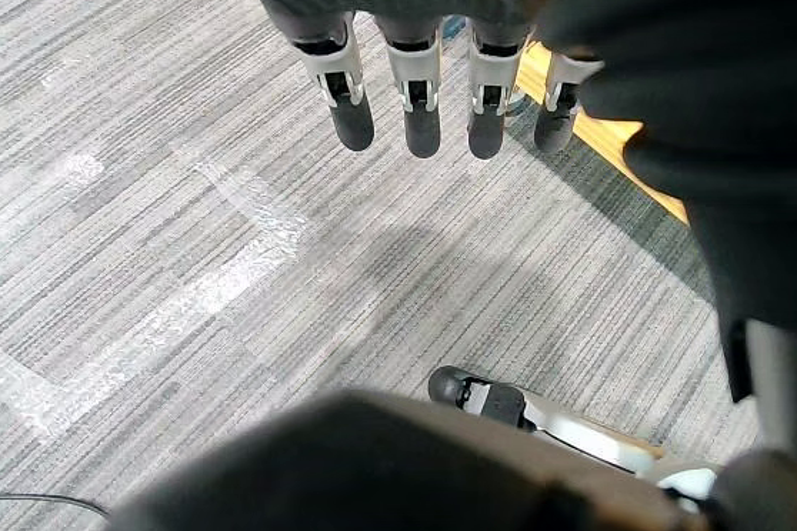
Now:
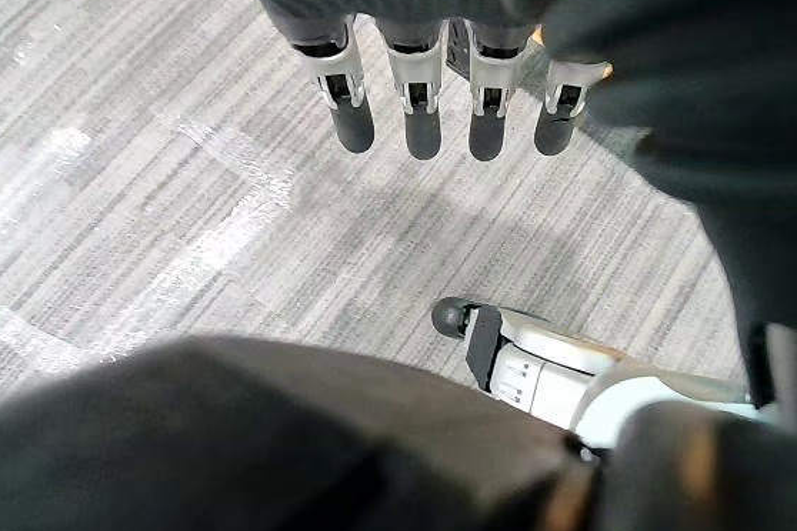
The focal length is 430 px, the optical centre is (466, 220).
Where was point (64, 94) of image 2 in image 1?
[86, 121]
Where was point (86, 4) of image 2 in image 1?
[122, 38]
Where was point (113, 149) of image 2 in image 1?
[126, 180]
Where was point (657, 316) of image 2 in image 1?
[663, 405]
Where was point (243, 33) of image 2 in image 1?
[273, 81]
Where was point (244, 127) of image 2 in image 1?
[262, 171]
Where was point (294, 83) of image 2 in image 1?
[317, 133]
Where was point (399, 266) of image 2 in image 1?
[400, 327]
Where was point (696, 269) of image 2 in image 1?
[703, 359]
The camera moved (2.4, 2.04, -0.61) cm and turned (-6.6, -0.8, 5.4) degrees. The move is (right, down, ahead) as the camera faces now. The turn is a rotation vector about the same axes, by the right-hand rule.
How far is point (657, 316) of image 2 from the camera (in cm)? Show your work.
Match in image 1: (663, 405)
Lens distortion: small
Without the rotation = (663, 405) rotated by (6.6, 0.8, -5.4) degrees = (676, 331)
Shift in x = 676 - 657 = 19 px
Pixels from centre = 676 - 466 = 210 px
Depth = (focal length * move right - pixels from centre * move ahead) / shift = (430 * 2.4 - 210 * (-0.61)) / 19 = (1032 - (-128.1)) / 19 = 1160.1 / 19 = 61.1 cm
